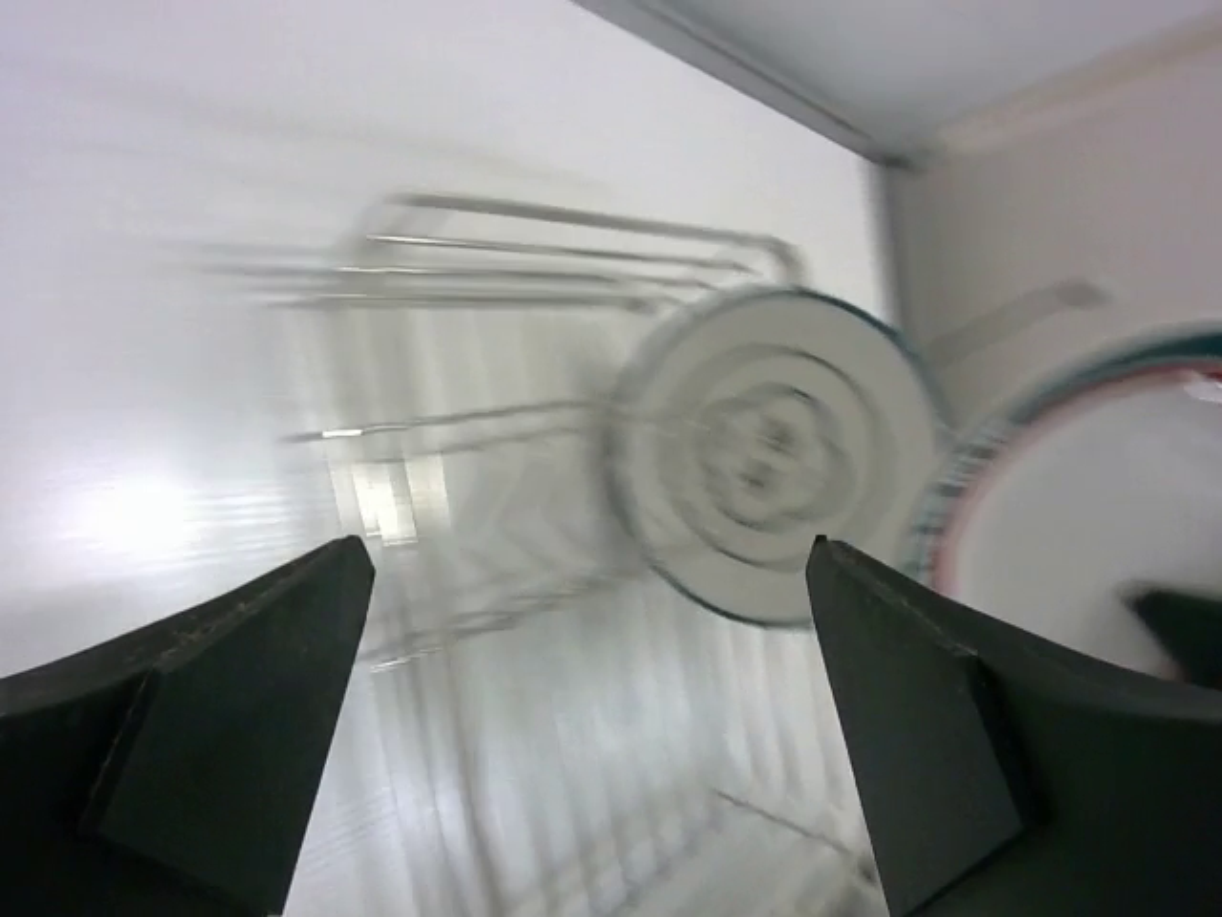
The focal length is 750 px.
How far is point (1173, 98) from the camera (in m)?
0.853
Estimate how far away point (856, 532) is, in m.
0.438
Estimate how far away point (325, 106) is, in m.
0.361
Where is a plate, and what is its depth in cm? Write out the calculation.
Position in the image: (778, 419)
Edge pixels: (700, 603), (830, 299)
Size in pixels = √((830 - 700)² + (603 - 299)²) = 331 px
Physical size ≈ 19.5 cm
Distance from the camera = focal length · physical size / size in pixels = 750 · 19.5 / 331 = 44.2 cm
